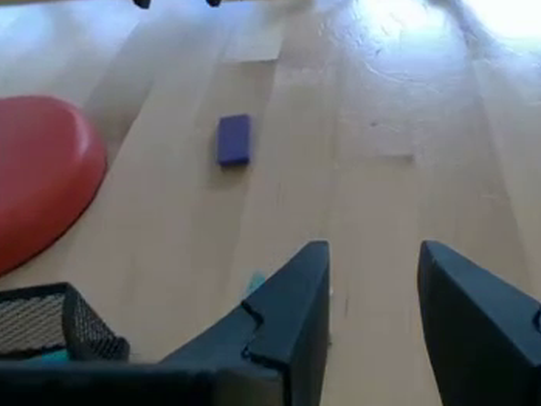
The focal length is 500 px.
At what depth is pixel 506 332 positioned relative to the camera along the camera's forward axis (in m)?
0.064

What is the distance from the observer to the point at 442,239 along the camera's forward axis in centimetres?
24.2

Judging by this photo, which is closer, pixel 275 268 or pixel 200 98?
pixel 275 268

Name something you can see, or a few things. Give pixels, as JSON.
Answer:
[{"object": "clips", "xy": [256, 278]}]

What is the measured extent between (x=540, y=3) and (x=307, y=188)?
0.271 metres

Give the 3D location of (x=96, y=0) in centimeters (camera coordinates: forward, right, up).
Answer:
(52.4, -17.8, 20.9)

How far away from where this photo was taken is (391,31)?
15.26 inches

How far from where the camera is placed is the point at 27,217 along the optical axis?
0.275 metres

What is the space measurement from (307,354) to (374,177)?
0.212 meters

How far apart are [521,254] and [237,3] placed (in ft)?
1.158

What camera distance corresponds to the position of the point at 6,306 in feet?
0.678

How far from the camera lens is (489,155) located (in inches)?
10.85

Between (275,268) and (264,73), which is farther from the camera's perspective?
(264,73)

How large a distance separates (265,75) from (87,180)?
149 mm

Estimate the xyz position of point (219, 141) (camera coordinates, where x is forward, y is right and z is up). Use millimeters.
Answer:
(321, -31, 39)

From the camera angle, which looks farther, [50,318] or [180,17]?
[180,17]

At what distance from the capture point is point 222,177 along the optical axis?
30.1 cm

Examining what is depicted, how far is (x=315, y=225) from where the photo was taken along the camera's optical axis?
0.263m
